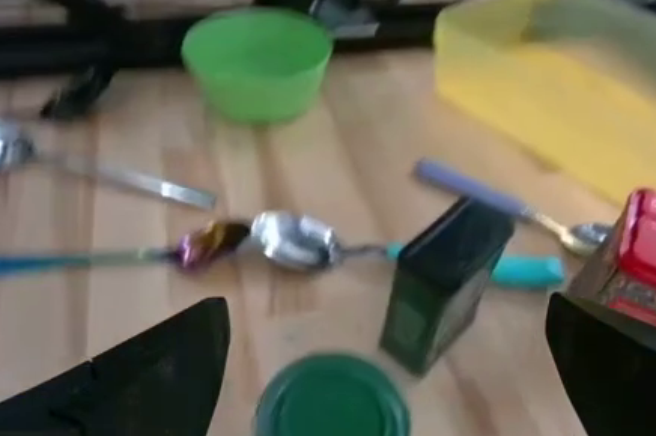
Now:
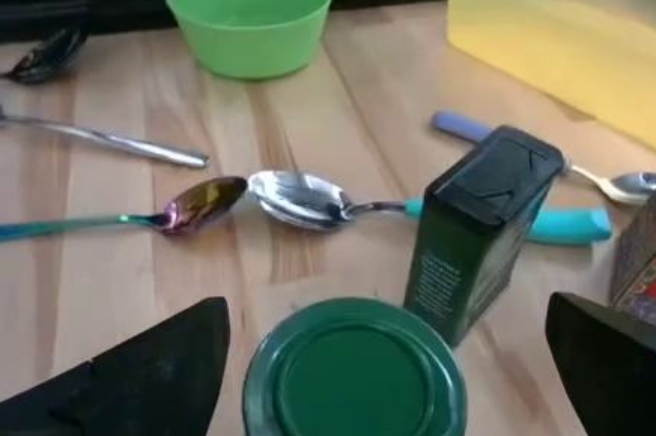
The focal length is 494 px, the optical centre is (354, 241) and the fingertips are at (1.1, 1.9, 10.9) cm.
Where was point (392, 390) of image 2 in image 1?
[360, 422]
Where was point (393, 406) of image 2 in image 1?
[359, 433]
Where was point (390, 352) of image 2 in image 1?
[358, 393]
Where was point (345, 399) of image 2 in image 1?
[326, 427]
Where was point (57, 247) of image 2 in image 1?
[85, 278]
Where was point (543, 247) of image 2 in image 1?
[506, 290]
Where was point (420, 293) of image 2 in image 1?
[395, 330]
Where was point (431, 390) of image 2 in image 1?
[386, 422]
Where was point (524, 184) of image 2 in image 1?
[478, 251]
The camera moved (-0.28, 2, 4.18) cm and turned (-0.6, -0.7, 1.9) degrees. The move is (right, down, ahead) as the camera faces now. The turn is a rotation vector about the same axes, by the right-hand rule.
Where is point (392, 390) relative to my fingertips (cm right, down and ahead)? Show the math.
Same point in image 1: (360, 422)
Lens distortion: small
Corrected for the turn = (360, 422) rotated by (0.6, 0.7, -1.9) degrees = (372, 416)
Parallax in y = 416 − 390 = 26 px
Pixels from centre = 416 − 241 = 175 px
Depth = (focal length × move down − pixels from centre × move ahead) / parallax = (494 × 2 − 175 × 4.18) / 26 = (988 − 731.5) / 26 = 256.5 / 26 = 9.9 cm
Right of the camera = (x − centre x) × depth / focal length = (392 − 354) × 9.9 / 494 = 0.8 cm
Down from the camera = (y − centre y) × depth / focal length = (390 − 241) × 9.9 / 494 = 3.0 cm
Offset = (right, down, depth) − fingertips = (0.8, 3.0, 9.9) − (1.1, 1.9, 10.9) = (-0.3, 1.1, -1.0) cm
Between the fingers? yes
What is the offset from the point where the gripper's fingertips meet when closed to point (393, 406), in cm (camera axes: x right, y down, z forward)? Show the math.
Same point in image 1: (359, 433)
Lens distortion: small
Corrected for the turn = (359, 433) rotated by (0.6, 0.7, -1.9) degrees = (371, 427)
Parallax in x = 371 − 393 = -22 px
Pixels from centre = 371 − 354 = 17 px
Depth = (focal length × move right − pixels from centre × move ahead) / parallax = (494 × (-0.28) − 17 × 4.18) / (-22) = (-138.32 − 71.06) / (-22) = -209.38 / (-22) = 9.5 cm
Right of the camera = (x − centre x) × depth / focal length = (393 − 354) × 9.5 / 494 = 0.8 cm
Down from the camera = (y − centre y) × depth / focal length = (406 − 241) × 9.5 / 494 = 3.2 cm
Offset = (right, down, depth) − fingertips = (0.8, 3.2, 9.5) − (1.1, 1.9, 10.9) = (-0.3, 1.3, -1.4) cm
Between the fingers? yes
